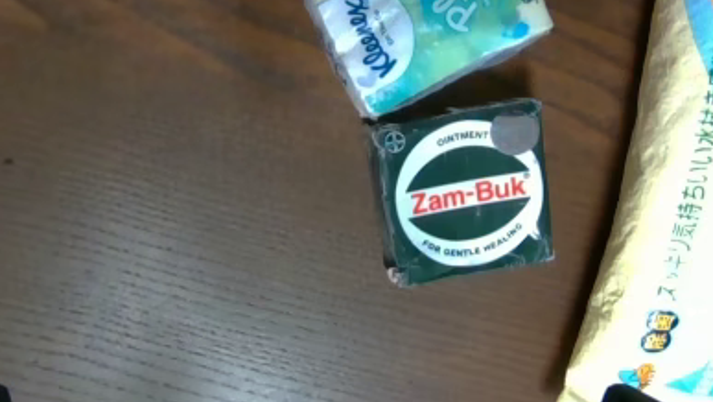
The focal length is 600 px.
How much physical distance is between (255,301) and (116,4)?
0.431ft

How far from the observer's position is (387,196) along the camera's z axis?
0.742 feet

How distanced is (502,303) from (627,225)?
61mm

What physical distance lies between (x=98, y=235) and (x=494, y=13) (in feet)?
0.572

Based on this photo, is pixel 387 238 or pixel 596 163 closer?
pixel 387 238

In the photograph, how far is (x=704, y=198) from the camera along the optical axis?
8.70 inches

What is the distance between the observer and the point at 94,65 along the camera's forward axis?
8.90 inches

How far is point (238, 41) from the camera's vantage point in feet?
0.761

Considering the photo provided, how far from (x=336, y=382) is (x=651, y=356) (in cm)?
12.6

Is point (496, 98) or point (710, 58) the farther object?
point (496, 98)

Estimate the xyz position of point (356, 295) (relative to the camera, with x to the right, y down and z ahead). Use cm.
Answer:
(-0.1, 4.1, 25.7)

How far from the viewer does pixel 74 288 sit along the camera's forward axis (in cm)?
24.1

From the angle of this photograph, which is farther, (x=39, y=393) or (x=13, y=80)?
(x=39, y=393)

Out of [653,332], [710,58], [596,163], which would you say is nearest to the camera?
[710,58]

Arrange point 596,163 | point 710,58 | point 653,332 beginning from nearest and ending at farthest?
point 710,58 < point 653,332 < point 596,163

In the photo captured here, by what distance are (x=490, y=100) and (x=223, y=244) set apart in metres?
0.124

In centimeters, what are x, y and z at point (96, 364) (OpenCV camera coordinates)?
(-11.2, 7.0, 24.8)

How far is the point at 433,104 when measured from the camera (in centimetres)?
24.5

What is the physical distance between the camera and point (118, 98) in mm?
230

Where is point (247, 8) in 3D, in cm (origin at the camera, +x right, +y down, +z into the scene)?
(-4.3, -7.5, 23.0)

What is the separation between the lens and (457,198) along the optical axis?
22.9 centimetres

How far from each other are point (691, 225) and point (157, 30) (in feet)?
0.689

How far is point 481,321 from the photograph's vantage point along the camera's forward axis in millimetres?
266
